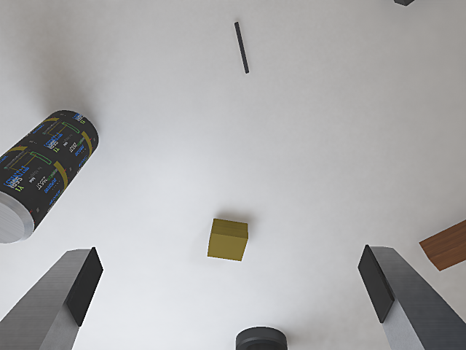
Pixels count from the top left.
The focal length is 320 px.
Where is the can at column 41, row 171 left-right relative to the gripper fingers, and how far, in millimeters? left: 145
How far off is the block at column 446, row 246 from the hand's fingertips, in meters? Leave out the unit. 0.385
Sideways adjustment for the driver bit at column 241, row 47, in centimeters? right: 1.0
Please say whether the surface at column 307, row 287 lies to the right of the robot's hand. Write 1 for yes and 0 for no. 1
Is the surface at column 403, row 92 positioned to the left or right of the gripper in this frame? right
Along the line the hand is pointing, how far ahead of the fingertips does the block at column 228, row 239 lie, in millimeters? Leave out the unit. 197
